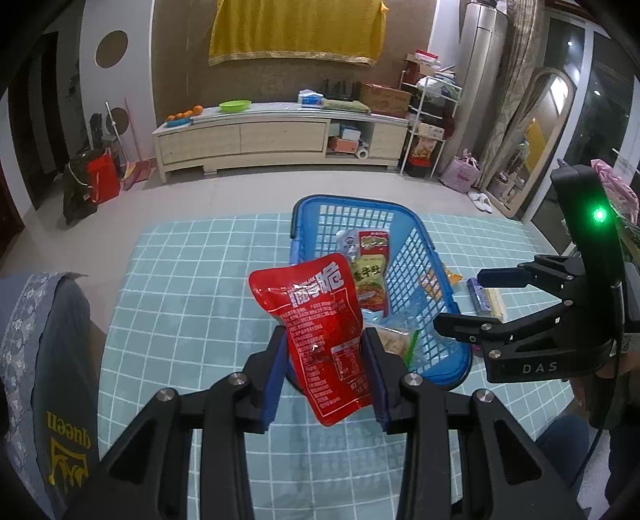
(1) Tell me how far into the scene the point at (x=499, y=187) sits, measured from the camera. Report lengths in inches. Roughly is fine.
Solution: Depth: 70 in.
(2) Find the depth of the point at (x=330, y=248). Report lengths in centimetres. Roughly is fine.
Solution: I'd say 39 cm.
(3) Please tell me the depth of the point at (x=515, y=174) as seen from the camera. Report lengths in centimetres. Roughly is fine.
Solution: The depth is 191 cm.
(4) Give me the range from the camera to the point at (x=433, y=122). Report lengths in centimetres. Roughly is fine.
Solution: Estimated at 140 cm.
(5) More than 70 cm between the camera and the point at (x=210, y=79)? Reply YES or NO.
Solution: YES
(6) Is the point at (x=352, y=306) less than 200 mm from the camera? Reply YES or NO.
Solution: YES
